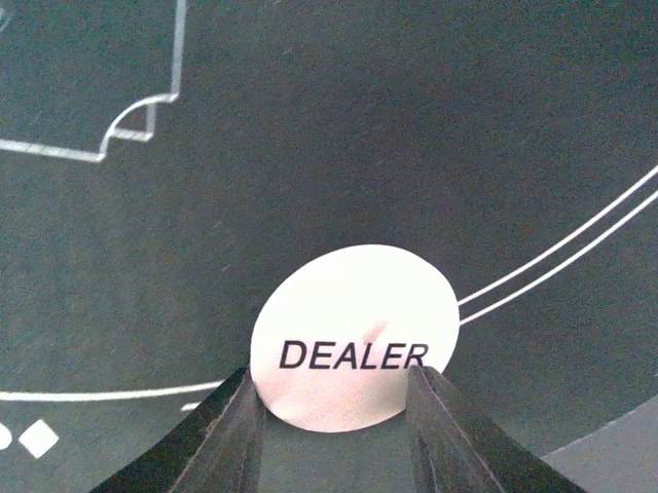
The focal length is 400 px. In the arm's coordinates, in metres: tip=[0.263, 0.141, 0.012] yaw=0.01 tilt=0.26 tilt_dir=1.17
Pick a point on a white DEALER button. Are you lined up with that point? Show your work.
White DEALER button: at (355, 334)
Going straight down, the gripper lands at: (336, 387)
Gap right in the picture ≈ 0.004 m
Gap up in the picture ≈ 0.015 m
Picture right, in the arm's axes = (cos(yaw), sin(yaw)) = (cos(0.01), sin(0.01)) = (1.000, 0.010)
Picture up, in the arm's axes = (-sin(yaw), cos(yaw)) = (-0.010, 1.000)
Move = gap right × picture right + gap up × picture up = 0.004 × (1.000, 0.010) + 0.015 × (-0.010, 1.000) = (0.004, 0.015) m
Target = tip + move = (0.263, 0.141) + (0.004, 0.015) = (0.267, 0.156) m
Distance to move = √(0.004² + 0.015²) = 0.016 m
Lined up (within 0.02 m)? 0.016 < 0.02, so yes
